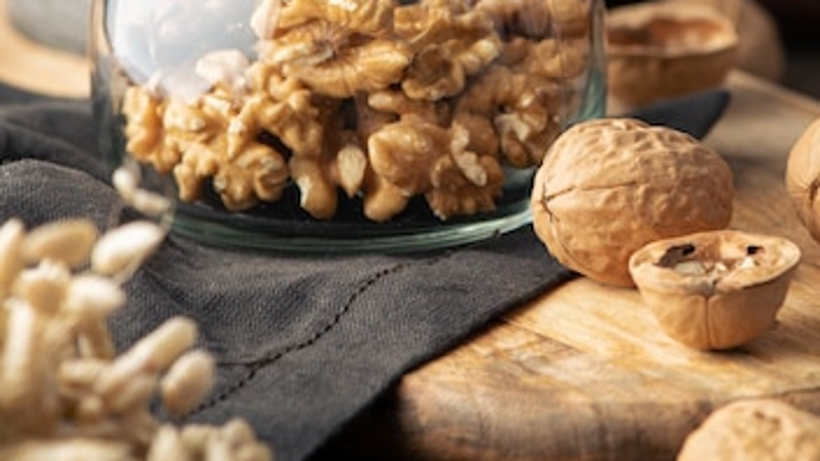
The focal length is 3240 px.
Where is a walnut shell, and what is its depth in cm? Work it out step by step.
Position in the image: (625, 194)
Edges: (534, 217), (727, 168)
Span in the image = sqrt((727 - 534)**2 + (217 - 168)**2) = 199 px
True span ~ 3.7 cm
Distance = focal length * true span / span in the image = 3240 * 3.7 / 199 = 60.2 cm
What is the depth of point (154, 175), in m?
0.642
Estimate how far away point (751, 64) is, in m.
0.761
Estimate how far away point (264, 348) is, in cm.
58.9
